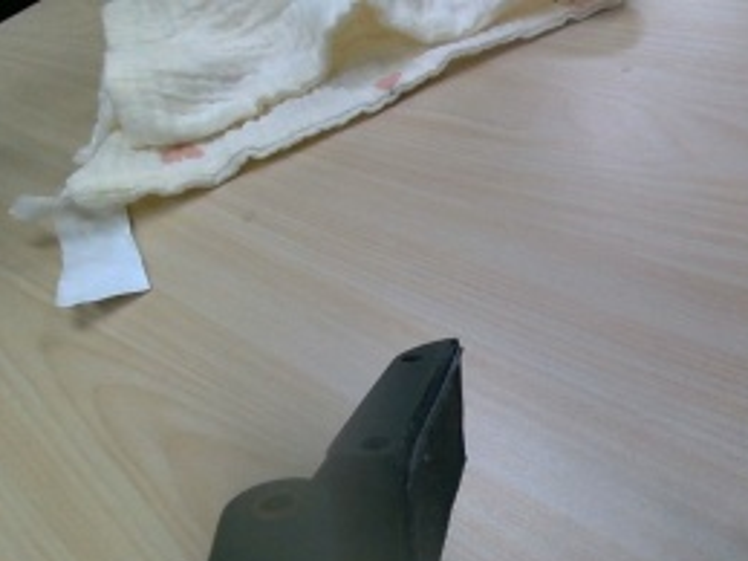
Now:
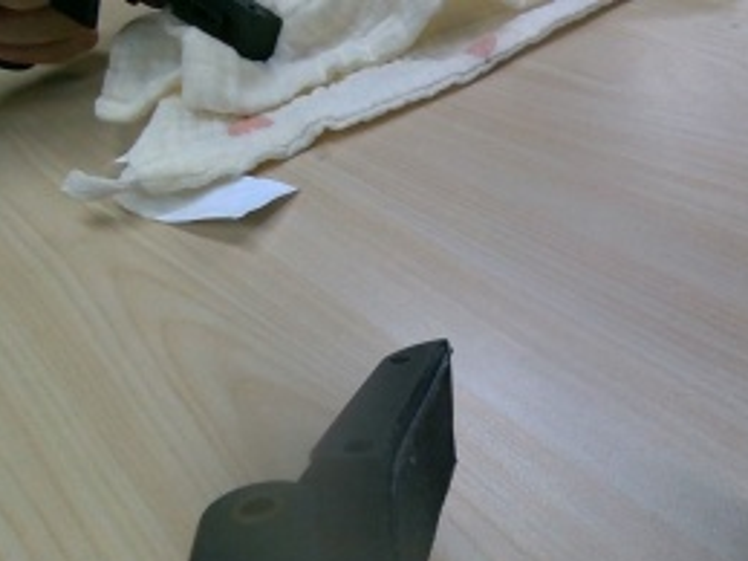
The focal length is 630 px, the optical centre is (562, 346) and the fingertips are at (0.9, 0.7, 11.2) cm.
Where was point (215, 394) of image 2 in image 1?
[149, 452]
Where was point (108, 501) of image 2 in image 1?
out of view
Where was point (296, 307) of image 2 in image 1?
[224, 361]
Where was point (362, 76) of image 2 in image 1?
[285, 108]
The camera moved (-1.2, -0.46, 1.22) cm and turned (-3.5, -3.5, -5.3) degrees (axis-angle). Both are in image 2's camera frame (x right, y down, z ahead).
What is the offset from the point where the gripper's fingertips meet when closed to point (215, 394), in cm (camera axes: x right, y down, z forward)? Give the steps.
In image 1: (149, 452)
Lens distortion: small
Without the rotation = (149, 452) rotated by (3.5, 3.5, 5.3) degrees = (199, 375)
Shift in y = 375 - 394 = -19 px
Pixels from centre = 375 - 346 = 29 px
Depth = (focal length · move down - pixels from centre · move ahead) / shift = (630 · (-0.46) - 29 · 1.22) / (-19) = (-289.8 - 35.38) / (-19) = -325.18 / (-19) = 17.1 cm
Right of the camera = (x - centre x) · depth / focal length = (215 - 562) · 17.1 / 630 = -9.4 cm
Down from the camera = (y - centre y) · depth / focal length = (394 - 346) · 17.1 / 630 = 1.3 cm
From the fingertips = (right, down, depth) - fingertips = (-9.4, 1.3, 17.1) - (0.9, 0.7, 11.2) = (-10.3, 0.6, 5.9) cm
Would closing now pinch that exact spot? no
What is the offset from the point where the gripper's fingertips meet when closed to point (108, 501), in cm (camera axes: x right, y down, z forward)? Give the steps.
In image 1: out of view, so can't triangulate
Depth ≈ 16.0 cm
Right of the camera ≈ -11.7 cm
Down from the camera ≈ 4.0 cm
From the fingertips = (right, down, depth) - fingertips = (-11.7, 4.0, 16.0) - (0.9, 0.7, 11.2) = (-12.6, 3.3, 4.8) cm
Would closing now pinch that exact spot? no
